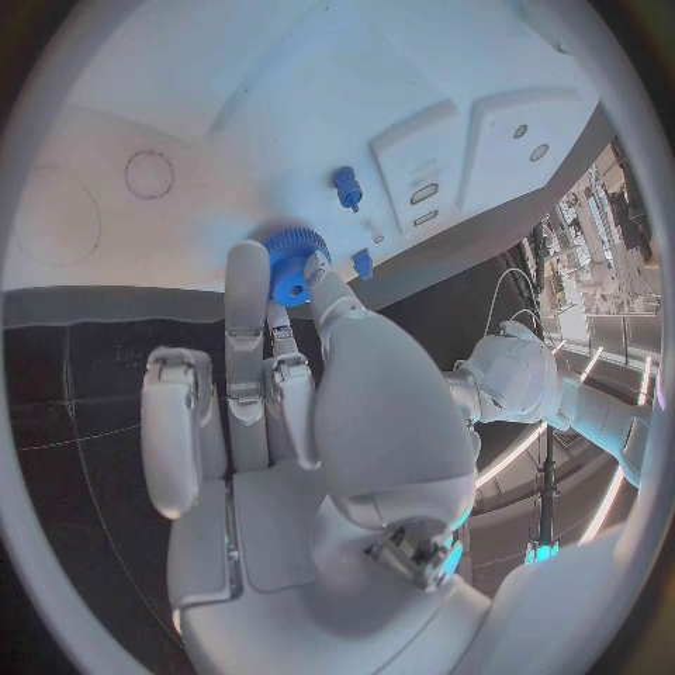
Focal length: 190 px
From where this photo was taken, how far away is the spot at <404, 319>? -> About 655 mm from the camera.
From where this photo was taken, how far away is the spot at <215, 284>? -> About 154 mm from the camera.
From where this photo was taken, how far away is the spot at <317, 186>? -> About 100 mm from the camera.
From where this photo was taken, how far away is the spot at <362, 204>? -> About 128 mm from the camera.
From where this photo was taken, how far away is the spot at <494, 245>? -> About 334 mm from the camera.
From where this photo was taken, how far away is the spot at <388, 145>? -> About 79 mm from the camera.
